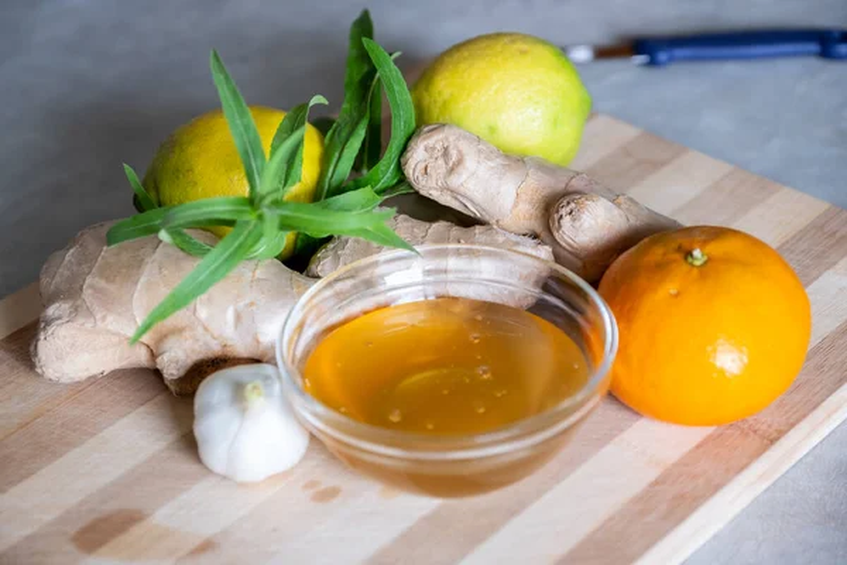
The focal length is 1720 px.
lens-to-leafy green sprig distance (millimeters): 643
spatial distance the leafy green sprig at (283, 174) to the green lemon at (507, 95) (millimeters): 123
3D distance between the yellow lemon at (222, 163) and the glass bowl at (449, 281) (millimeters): 104
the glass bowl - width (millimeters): 120
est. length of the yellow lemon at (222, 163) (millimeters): 70
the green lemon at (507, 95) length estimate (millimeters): 73
